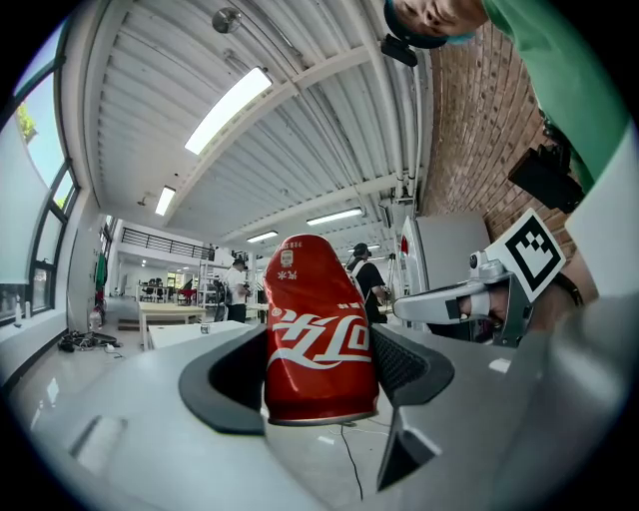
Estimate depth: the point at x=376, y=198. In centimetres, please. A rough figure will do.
289 centimetres

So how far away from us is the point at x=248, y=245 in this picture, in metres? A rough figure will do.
4.94 metres

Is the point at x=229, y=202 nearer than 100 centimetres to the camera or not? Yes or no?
No

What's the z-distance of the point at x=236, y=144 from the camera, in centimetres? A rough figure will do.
152 centimetres

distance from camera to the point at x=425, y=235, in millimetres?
841 millimetres

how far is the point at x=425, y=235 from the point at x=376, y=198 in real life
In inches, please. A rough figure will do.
93 inches

